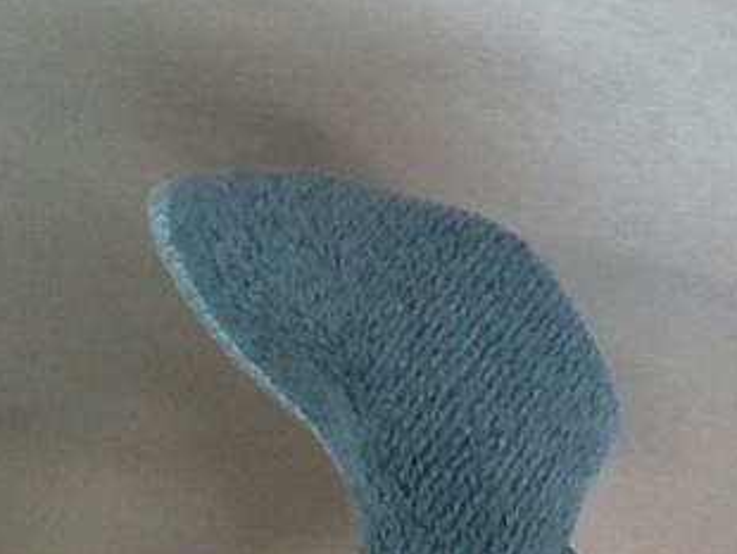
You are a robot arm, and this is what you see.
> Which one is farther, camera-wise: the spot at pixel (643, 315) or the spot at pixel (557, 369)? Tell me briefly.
The spot at pixel (643, 315) is more distant.
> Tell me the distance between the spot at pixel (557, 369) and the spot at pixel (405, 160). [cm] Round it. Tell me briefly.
Roughly 12 centimeters.
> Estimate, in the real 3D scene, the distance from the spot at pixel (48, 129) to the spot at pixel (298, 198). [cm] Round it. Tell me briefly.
Approximately 12 centimeters.
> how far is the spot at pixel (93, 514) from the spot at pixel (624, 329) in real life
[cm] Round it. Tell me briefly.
Just about 16 centimeters.
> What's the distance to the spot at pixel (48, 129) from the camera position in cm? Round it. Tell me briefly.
About 26 centimeters.
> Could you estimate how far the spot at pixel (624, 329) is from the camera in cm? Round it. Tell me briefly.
It's roughly 26 centimeters from the lens.
